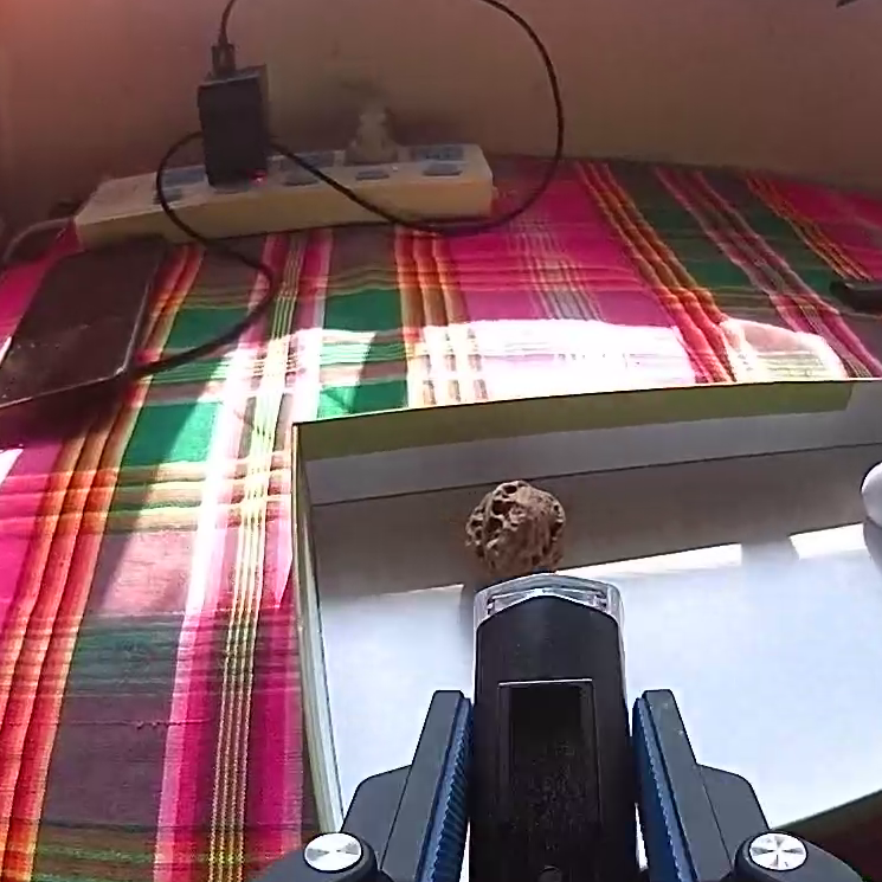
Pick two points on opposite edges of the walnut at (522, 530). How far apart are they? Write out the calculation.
Actual span ≈ 2.8 cm
Endpoints: (465, 530), (562, 530)
Apparent span = 562 − 465 = 97 px
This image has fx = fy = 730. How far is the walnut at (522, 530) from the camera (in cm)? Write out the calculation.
Depth = focal length × actual span ÷ apparent span = 730 × 2.8 ÷ 97 = 21.1 cm
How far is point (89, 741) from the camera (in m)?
0.166
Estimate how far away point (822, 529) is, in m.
0.248
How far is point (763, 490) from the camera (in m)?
0.258
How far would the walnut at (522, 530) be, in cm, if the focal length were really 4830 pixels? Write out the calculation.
Depth = focal length × actual span ÷ apparent span = 4830 × 2.8 ÷ 97 = 139.4 cm
